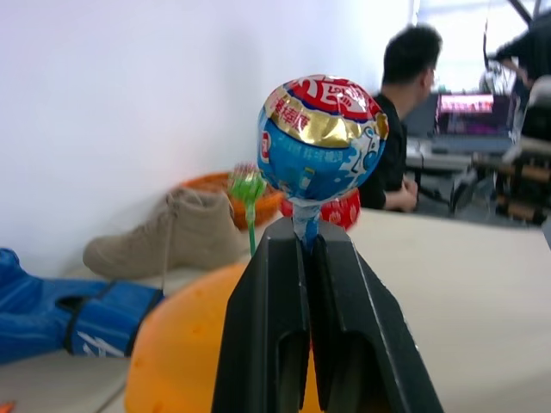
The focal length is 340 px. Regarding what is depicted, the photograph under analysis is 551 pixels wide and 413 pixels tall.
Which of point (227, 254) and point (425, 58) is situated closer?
point (227, 254)

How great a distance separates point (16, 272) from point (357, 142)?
1.748 ft

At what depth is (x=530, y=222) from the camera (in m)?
0.288

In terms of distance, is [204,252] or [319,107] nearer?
[319,107]

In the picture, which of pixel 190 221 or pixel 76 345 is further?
pixel 190 221

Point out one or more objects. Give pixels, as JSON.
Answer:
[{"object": "person", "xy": [390, 153]}]

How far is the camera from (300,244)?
0.081 m

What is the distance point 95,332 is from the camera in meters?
0.374

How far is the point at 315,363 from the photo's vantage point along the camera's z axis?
6.9 centimetres

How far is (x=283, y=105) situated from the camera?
8.0 centimetres

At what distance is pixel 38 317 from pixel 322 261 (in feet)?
1.503

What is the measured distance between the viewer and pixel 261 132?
3.22 inches

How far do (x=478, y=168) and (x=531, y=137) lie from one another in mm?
47

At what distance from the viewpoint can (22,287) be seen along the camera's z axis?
44.4cm

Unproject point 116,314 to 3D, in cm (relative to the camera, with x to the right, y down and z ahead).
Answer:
(-18.1, 12.2, 38.3)

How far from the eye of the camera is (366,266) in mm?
74

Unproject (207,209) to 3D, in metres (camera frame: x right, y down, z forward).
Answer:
(-0.111, 0.003, 0.556)

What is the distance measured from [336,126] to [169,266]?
545 mm
